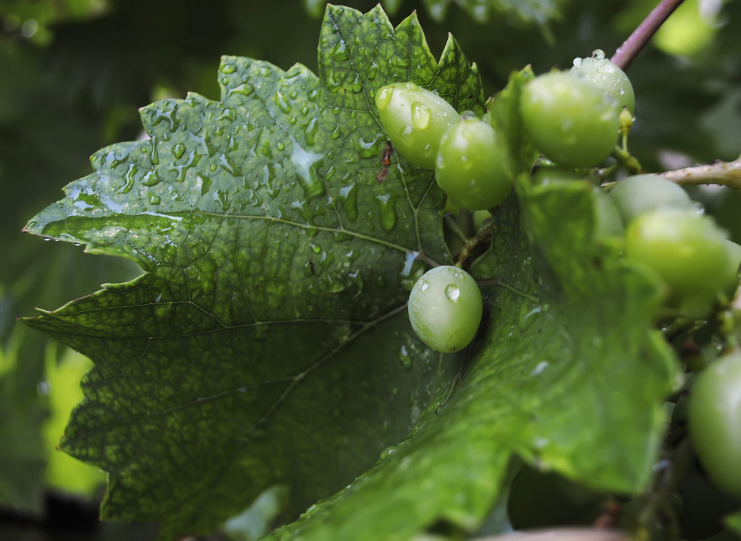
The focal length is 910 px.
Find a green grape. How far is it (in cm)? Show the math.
Pixel: (681, 256)
Opposite edges: (643, 213), (717, 296)
Size in the image = √((717 - 643)² + (296 - 213)²) = 111 px
Real size ≈ 1.5 cm
Depth = focal length × real size / size in the image = 910 × 1.5 / 111 = 12.3 cm
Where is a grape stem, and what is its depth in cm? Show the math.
Pixel: (474, 246)
Opposite edges: (458, 266), (493, 209)
Size in the image = √((493 - 458)² + (266 - 209)²) = 67 px
Real size ≈ 1.3 cm
Depth = focal length × real size / size in the image = 910 × 1.3 / 67 = 17.7 cm
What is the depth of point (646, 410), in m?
0.116
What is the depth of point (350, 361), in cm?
19.8
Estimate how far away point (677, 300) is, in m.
0.129
